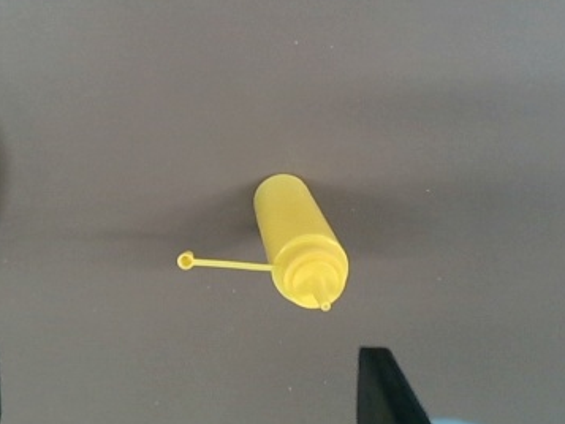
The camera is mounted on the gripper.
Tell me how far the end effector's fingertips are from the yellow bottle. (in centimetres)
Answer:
About 21.1 cm
